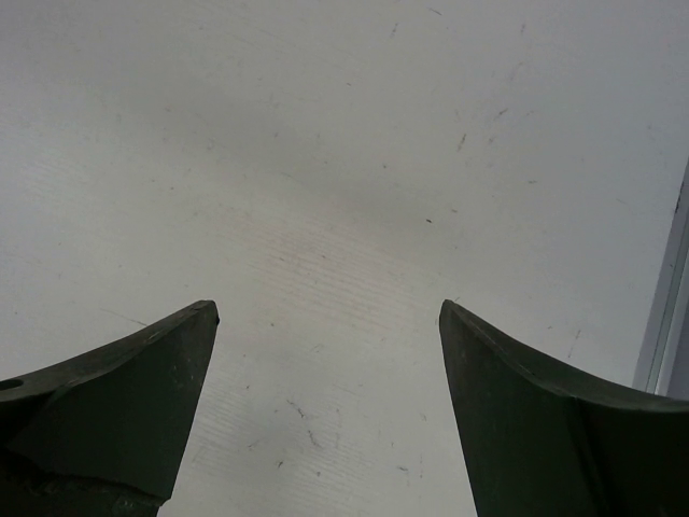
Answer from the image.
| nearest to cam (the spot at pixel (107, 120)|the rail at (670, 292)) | the spot at pixel (107, 120) |
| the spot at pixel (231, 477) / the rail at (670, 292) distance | 0.363 m |
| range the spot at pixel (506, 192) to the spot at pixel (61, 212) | 0.316 m |
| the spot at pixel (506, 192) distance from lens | 0.323 m |
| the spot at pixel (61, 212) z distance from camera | 0.276 m |
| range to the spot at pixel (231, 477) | 0.269 m |
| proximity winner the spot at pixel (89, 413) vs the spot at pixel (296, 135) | the spot at pixel (89, 413) |
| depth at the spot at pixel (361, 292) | 0.297 m |
